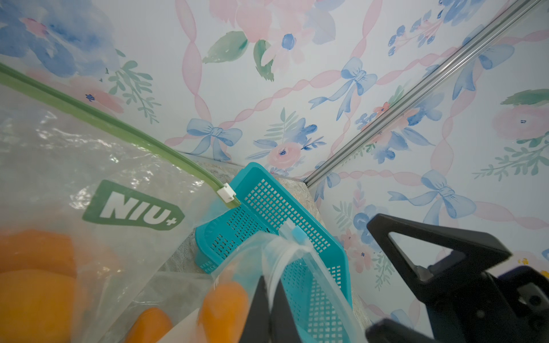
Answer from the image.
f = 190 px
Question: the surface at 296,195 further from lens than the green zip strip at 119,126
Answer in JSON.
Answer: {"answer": true}

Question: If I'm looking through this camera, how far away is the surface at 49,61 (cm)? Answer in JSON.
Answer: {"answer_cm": 28.1}

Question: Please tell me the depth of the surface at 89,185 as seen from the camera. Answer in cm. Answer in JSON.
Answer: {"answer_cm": 11.5}

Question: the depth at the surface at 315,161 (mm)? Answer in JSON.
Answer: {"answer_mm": 775}

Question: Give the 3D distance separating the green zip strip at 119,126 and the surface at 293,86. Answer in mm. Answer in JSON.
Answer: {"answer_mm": 421}

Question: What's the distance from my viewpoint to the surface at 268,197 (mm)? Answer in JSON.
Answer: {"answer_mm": 511}

